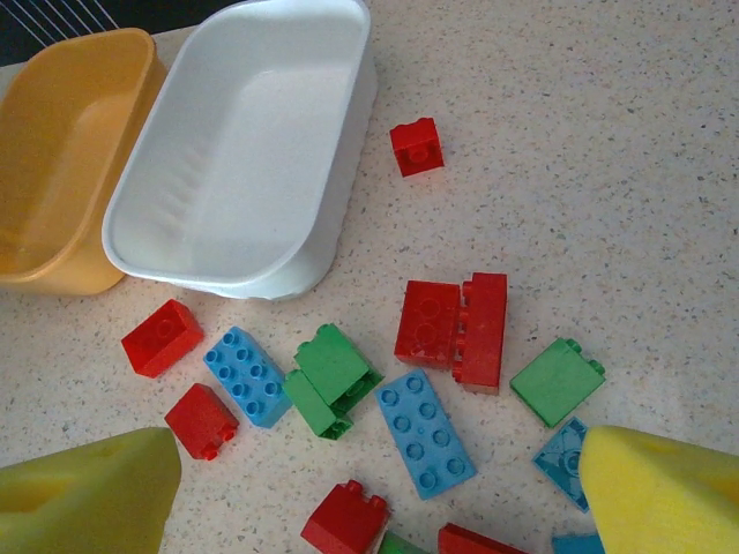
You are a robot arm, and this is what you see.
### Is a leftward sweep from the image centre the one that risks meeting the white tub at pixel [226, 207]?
yes

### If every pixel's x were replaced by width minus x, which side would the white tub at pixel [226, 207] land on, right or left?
right

